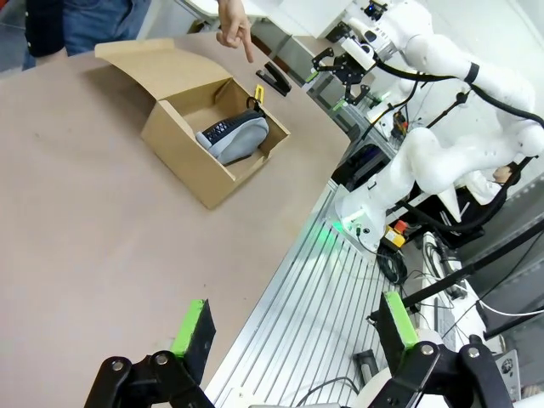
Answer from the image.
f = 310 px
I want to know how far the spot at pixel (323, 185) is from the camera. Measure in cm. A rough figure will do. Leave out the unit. 78
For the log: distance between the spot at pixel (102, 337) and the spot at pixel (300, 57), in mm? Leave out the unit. 3228
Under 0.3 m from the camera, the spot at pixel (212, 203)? no
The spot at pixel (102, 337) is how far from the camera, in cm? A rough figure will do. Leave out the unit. 31
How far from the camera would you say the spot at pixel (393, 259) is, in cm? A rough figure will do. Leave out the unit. 105
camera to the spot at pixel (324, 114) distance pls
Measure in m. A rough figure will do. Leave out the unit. 1.04
